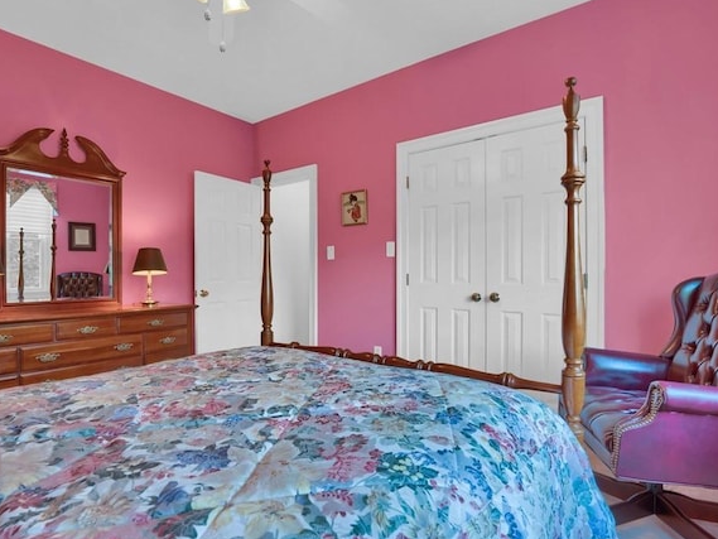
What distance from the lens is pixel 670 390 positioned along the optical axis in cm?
136

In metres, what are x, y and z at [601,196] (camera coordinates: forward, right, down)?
(2.37, 1.44, -0.43)

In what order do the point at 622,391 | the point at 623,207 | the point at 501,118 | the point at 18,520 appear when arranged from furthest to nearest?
1. the point at 501,118
2. the point at 623,207
3. the point at 622,391
4. the point at 18,520

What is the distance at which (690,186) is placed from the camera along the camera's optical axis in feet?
6.99

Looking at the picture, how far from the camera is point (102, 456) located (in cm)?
69

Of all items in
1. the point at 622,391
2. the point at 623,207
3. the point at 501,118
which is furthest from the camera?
the point at 501,118

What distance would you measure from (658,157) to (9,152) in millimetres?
3951

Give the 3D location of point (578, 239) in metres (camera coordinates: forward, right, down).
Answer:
(1.38, 0.76, -0.10)

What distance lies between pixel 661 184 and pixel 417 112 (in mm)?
1711

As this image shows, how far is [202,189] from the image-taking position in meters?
3.59

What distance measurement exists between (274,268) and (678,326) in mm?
4055

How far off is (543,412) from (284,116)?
371 cm

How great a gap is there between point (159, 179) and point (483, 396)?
334cm

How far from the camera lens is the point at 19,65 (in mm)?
2687

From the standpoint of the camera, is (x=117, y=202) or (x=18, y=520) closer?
(x=18, y=520)

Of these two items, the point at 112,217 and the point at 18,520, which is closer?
the point at 18,520

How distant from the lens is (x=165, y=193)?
3.47 metres

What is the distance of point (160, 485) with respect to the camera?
23.2 inches

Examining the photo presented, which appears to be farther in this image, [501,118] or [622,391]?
[501,118]

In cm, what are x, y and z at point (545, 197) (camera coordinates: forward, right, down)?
(255, 120, -46)

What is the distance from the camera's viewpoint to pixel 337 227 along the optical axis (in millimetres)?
3597

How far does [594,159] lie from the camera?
2.39m

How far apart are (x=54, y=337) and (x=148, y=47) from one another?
2061mm
